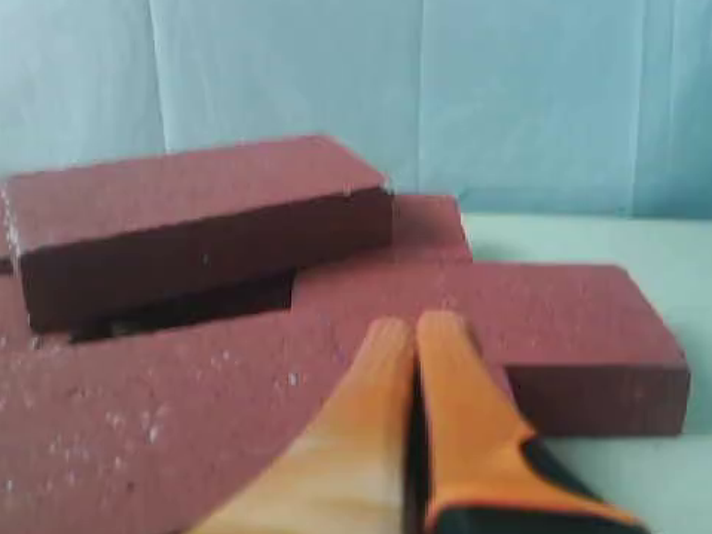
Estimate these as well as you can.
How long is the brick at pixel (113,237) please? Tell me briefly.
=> My estimate is 229 mm.
